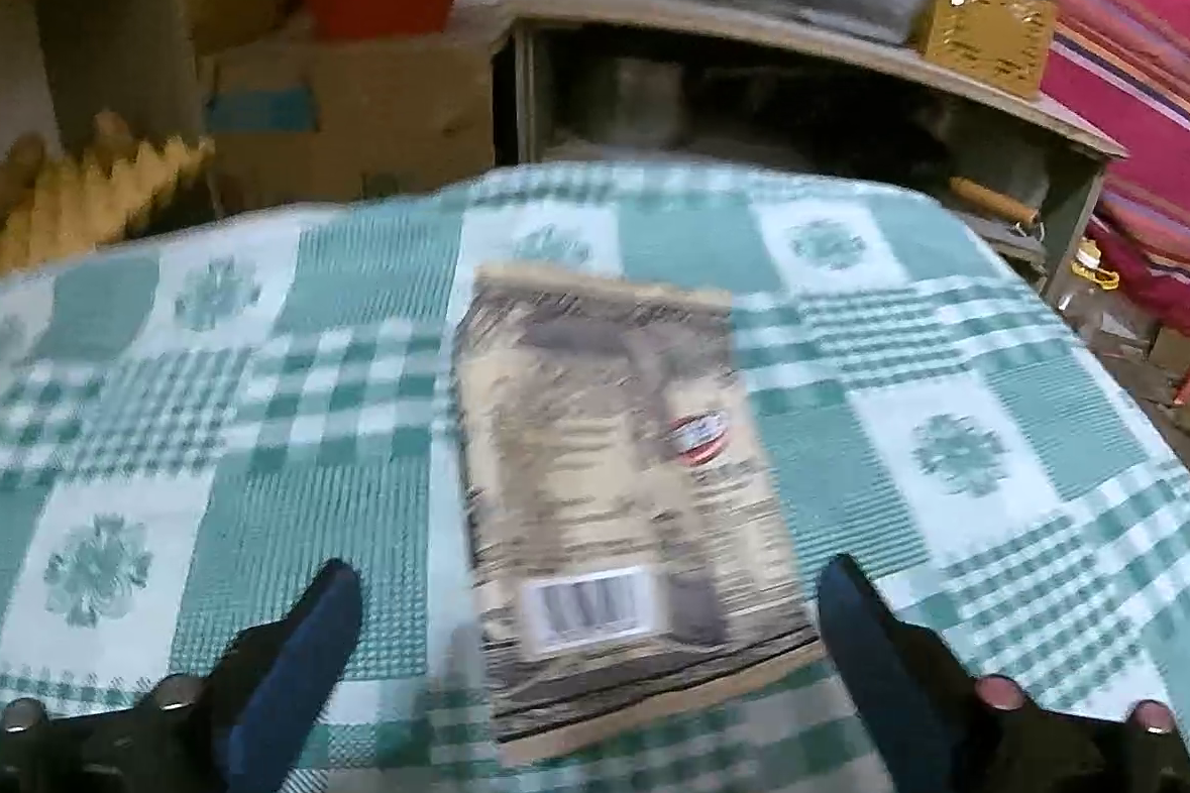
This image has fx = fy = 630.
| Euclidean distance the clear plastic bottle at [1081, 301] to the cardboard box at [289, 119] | 125 cm |
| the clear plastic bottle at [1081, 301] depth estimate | 85 cm |
